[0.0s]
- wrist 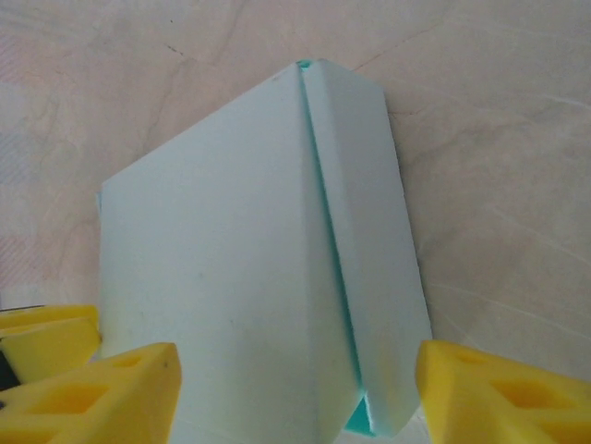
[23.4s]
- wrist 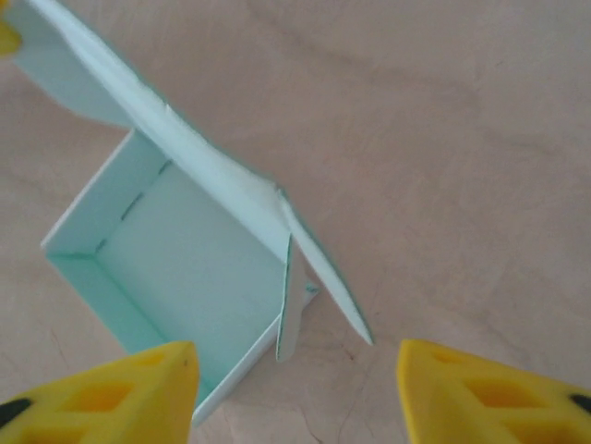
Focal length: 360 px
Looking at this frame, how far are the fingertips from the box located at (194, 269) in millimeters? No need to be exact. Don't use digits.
One hundred seventy-seven millimetres

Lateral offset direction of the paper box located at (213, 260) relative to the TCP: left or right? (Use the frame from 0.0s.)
Left

